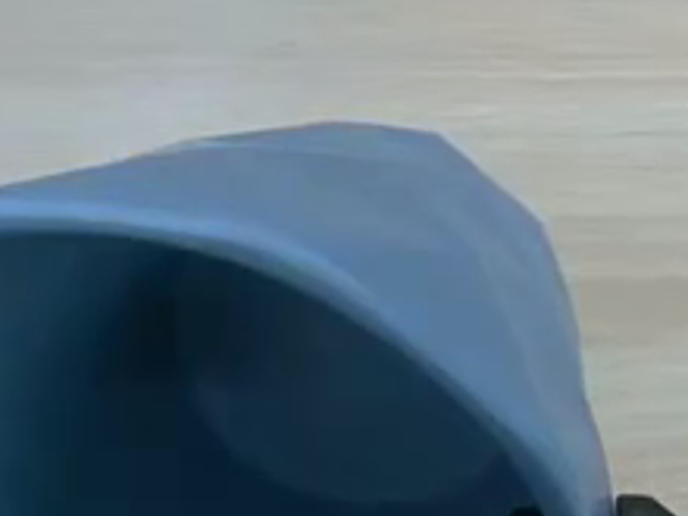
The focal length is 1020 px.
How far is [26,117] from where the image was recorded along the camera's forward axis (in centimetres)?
22.0

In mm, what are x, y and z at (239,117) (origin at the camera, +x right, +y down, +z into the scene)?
(-21, -29, 225)

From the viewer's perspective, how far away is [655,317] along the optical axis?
23.2 cm

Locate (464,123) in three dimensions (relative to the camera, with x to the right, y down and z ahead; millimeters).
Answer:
(28, -30, 234)

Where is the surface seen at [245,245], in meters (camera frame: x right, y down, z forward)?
(-0.008, -0.001, 0.090)

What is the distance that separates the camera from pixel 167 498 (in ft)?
0.53

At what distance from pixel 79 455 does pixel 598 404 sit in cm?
12.3

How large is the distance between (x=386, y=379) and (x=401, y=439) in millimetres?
10

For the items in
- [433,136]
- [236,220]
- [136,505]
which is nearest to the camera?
[236,220]

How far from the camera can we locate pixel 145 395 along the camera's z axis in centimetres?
16.8

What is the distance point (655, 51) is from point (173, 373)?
138 mm

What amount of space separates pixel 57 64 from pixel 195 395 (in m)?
0.08

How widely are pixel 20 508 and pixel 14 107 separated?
104mm

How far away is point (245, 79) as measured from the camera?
22.6cm

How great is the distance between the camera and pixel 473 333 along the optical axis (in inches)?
3.80

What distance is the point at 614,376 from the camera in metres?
0.23

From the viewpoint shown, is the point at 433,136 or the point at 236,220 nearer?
the point at 236,220

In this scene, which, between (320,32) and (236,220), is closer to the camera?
(236,220)

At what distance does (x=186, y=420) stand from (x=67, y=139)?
77 mm

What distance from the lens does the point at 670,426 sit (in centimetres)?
23.1

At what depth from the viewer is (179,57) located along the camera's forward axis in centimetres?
22.5

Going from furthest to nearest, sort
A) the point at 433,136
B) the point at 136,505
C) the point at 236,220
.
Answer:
the point at 433,136 > the point at 136,505 > the point at 236,220
